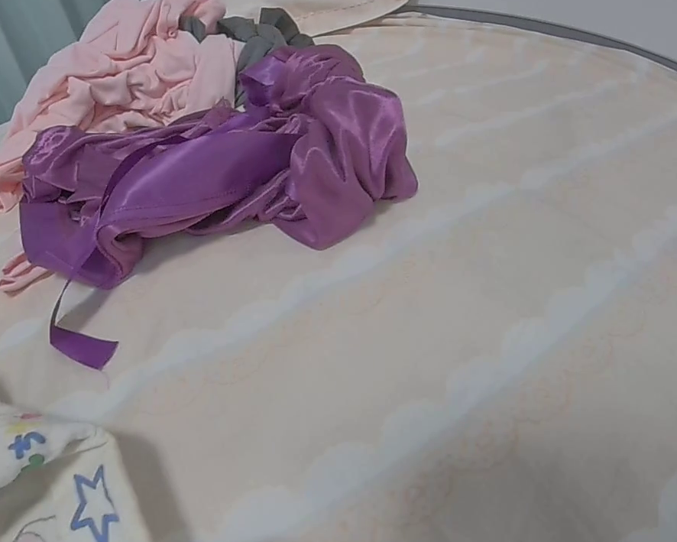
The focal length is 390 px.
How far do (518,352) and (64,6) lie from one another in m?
1.504

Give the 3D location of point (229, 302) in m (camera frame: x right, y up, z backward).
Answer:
(-0.048, -0.013, -0.175)

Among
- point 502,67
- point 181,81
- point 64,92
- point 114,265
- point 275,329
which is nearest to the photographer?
point 275,329

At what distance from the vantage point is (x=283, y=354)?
0.494 ft

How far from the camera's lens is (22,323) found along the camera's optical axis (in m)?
0.169

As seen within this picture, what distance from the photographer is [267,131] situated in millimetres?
223

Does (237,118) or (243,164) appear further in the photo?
(237,118)

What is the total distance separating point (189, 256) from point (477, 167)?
7.31 inches

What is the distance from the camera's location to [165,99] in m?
0.374

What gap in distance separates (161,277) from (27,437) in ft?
0.383

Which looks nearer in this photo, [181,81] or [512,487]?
[512,487]

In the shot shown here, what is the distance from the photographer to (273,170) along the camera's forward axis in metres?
0.213

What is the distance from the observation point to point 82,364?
147 mm

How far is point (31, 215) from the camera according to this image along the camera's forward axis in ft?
0.735

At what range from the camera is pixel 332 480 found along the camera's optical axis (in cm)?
11.1

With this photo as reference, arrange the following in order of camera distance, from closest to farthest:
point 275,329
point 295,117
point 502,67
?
point 275,329
point 295,117
point 502,67

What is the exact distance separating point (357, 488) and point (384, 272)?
99mm

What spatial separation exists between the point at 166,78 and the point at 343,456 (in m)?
0.402

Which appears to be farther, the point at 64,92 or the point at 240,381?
the point at 64,92

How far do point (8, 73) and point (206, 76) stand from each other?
1.108 m

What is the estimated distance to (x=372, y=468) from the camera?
115 millimetres

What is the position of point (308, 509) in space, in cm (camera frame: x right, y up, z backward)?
(-0.5, -6.9, -10.4)

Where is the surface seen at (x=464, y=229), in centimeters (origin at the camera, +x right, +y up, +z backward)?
(6.4, 2.1, -20.8)
